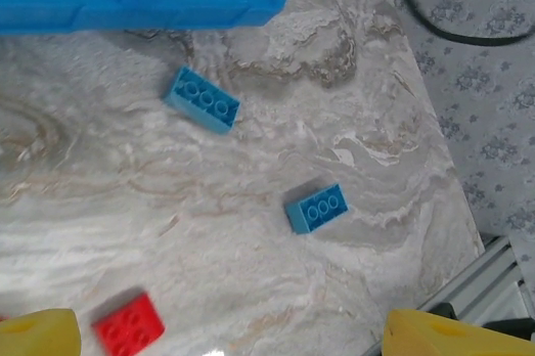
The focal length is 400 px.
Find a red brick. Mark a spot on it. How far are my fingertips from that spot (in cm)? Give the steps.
Where the fingertips would meet: at (230, 331), depth: about 9.3 cm
Red brick: at (130, 326), depth: about 28.2 cm
Ahead = object depth - fingertip depth = 28.2 - 9.3 = 18.9 cm
Right of the fingertips: about -6.8 cm
Down from the fingertips: about 6.8 cm
Total distance = sqrt(ahead^2 + right^2 + down^2) = sqrt(18.9^2 + (-6.8)^2 + 6.8^2) = 21.2 cm
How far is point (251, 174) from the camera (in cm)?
39.0
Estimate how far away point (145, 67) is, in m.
0.35
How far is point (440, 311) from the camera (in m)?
0.49
